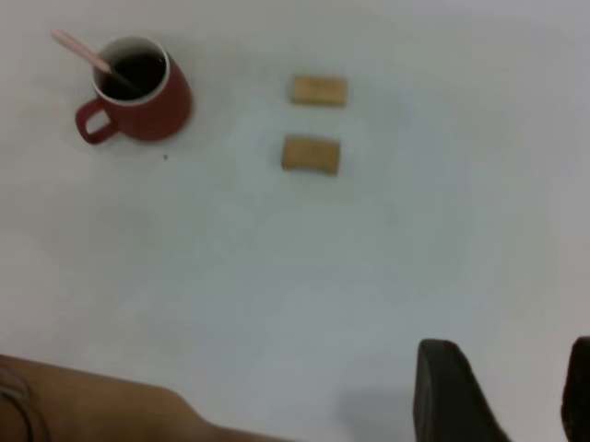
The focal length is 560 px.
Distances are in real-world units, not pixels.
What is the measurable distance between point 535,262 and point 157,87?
0.420m

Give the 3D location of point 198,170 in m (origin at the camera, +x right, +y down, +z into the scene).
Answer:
(-0.100, -0.060, 0.615)

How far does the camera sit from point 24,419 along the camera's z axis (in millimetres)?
529

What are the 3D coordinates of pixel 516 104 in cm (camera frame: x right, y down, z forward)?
(25.4, -13.6, 63.4)

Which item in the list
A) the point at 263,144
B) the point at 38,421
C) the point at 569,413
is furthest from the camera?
the point at 263,144

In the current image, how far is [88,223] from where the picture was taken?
23.56 inches

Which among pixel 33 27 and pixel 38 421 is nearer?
pixel 38 421

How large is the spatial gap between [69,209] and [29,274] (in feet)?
0.256

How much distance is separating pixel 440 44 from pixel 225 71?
251mm

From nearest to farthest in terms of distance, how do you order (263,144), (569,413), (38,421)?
(569,413) → (38,421) → (263,144)

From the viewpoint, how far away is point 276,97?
641 mm

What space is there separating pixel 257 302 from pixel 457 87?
1.088 feet

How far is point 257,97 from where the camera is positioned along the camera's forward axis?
0.641m

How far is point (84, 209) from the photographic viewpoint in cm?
60.3

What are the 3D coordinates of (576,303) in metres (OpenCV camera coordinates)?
(0.288, 0.078, 0.570)

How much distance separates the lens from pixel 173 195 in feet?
1.990

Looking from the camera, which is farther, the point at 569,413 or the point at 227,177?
the point at 227,177

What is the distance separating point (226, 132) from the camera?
628 millimetres

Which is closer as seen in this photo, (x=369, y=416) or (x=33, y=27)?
(x=369, y=416)

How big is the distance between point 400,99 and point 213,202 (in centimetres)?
24.1

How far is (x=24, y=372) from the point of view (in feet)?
1.813

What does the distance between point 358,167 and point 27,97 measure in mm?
380

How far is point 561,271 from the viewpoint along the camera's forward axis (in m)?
0.580
